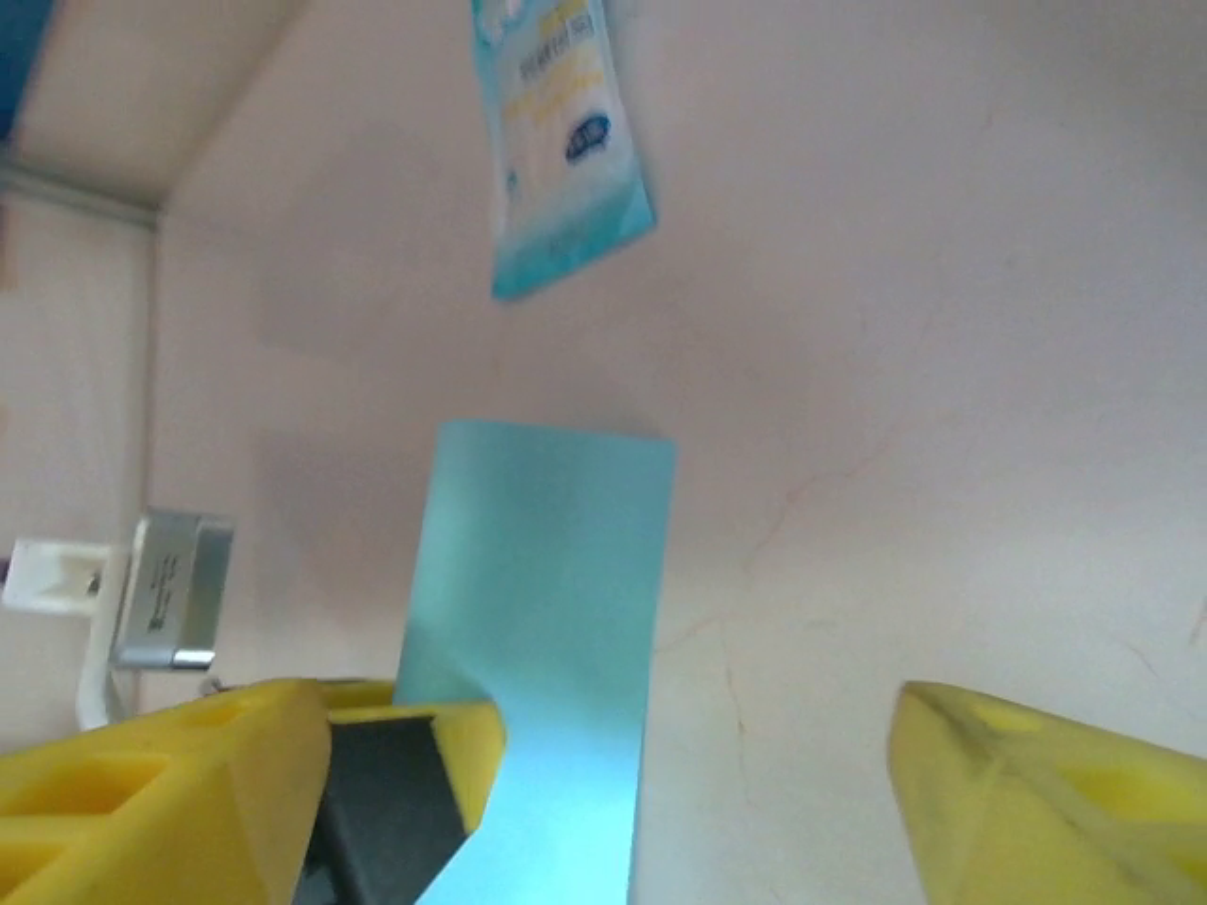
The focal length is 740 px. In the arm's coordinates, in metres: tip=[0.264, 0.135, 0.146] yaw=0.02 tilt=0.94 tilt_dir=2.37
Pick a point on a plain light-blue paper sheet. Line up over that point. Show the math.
Plain light-blue paper sheet: pixel (538, 570)
Where the gripper would land: (971, 639)
Error right in the picture ≈ -0.129 m
Error up in the picture ≈ 0.016 m
Picture right, in the arm's axes = (cos(yaw), sin(yaw)) = (cos(0.02), sin(0.02)) = (1.000, 0.020)
Picture up, in the arm's axes = (-sin(yaw), cos(yaw)) = (-0.020, 1.000)
Move = error right · picture right + error up · picture up = -0.129 · (1.000, 0.020) + 0.016 · (-0.020, 1.000) = (-0.129, 0.013) m
Goal = tip + move = (0.264, 0.135) + (-0.129, 0.013) = (0.135, 0.148) m
Length of the move = √((-0.129)² + 0.013²) = 0.130 m
Lined up already (within 0.02 m)? 0.130 ≥ 0.02, so no
